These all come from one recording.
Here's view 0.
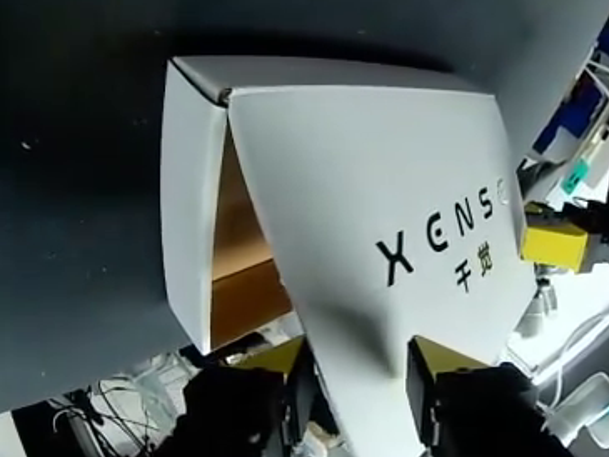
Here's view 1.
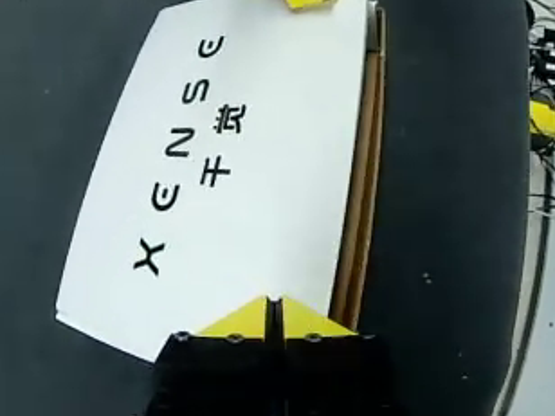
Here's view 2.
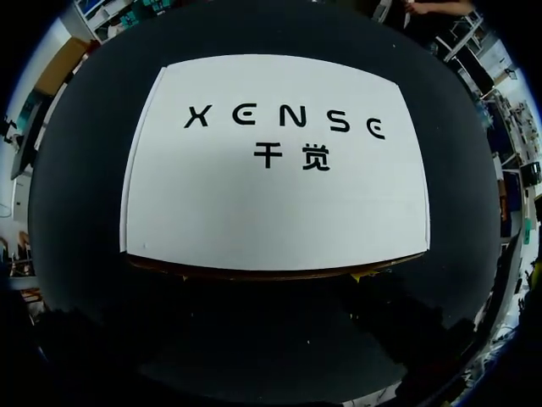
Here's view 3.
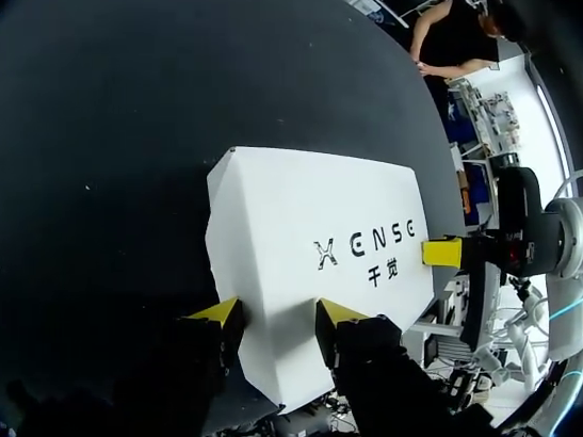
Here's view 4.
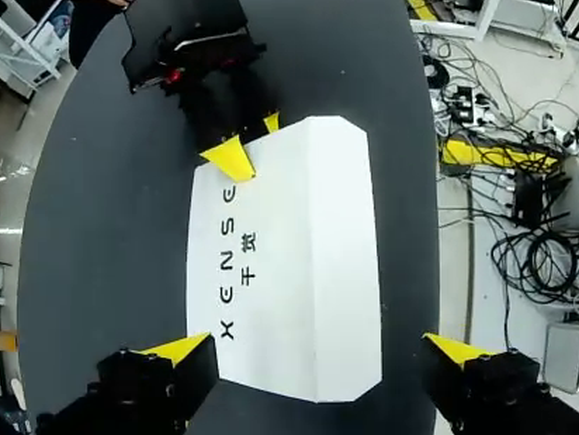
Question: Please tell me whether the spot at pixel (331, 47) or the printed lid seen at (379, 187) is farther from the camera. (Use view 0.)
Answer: The spot at pixel (331, 47).

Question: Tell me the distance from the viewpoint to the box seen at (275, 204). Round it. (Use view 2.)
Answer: Approximately 8 centimetres.

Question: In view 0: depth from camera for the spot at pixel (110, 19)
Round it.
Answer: Approximately 8 centimetres.

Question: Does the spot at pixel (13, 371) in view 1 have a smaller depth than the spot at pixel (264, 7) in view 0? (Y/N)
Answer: N.

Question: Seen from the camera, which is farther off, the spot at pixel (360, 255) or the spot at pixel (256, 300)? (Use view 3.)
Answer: The spot at pixel (360, 255).

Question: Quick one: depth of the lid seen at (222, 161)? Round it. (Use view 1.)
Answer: Approximately 15 centimetres.

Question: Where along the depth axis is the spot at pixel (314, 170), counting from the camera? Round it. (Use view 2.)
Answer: Approximately 8 centimetres.

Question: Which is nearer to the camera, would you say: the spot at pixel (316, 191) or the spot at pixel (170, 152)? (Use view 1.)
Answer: The spot at pixel (316, 191).

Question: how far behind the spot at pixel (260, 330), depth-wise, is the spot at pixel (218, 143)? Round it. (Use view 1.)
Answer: Approximately 5 centimetres.

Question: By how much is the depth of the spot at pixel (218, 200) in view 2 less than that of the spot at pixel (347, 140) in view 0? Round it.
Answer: 3 centimetres.

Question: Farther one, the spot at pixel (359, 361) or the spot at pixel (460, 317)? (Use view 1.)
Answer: The spot at pixel (460, 317).

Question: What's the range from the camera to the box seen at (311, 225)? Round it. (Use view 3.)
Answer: Approximately 11 centimetres.

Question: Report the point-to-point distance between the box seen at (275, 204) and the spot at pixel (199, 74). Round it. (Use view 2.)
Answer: Approximately 10 centimetres.

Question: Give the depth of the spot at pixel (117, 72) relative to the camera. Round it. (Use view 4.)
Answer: Approximately 44 centimetres.

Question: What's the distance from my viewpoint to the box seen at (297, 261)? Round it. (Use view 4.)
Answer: Approximately 18 centimetres.

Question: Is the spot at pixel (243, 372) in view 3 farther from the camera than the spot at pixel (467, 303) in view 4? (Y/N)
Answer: N.

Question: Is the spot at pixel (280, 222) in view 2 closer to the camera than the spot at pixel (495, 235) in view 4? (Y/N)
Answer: Y.

